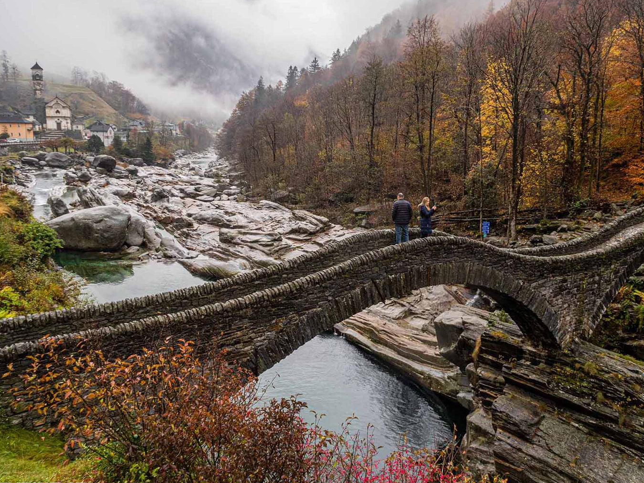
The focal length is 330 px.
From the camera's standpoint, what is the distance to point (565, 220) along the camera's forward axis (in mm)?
18360

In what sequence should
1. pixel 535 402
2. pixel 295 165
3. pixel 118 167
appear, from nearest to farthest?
1. pixel 535 402
2. pixel 295 165
3. pixel 118 167

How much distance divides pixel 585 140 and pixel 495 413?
58.2 ft

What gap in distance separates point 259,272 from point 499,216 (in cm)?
1814

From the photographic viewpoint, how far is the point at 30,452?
5.12 metres

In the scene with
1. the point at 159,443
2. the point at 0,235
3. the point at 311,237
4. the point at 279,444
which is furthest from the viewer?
the point at 311,237

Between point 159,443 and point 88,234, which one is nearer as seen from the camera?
point 159,443

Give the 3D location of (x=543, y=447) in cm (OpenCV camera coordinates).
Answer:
(578, 537, 871)

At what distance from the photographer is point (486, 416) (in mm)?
10374

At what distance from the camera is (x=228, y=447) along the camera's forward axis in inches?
155

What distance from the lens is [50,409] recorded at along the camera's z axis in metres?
5.54

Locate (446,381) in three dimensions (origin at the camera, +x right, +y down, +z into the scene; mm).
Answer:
(4877, 5443, 12936)

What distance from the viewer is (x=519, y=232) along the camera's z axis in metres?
19.1

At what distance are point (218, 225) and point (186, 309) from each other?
80.5 feet

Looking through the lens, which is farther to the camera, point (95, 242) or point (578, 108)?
point (95, 242)

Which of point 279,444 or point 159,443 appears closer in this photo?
point 159,443

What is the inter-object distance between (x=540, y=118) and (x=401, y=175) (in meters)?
10.7

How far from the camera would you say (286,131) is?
48.9 meters

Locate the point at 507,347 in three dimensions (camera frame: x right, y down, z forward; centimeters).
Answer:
(628, 359, 1122)

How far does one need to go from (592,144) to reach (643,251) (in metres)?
10.5

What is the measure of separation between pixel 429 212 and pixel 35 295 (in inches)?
561

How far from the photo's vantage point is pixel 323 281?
282 inches

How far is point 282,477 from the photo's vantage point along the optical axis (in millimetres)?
4181
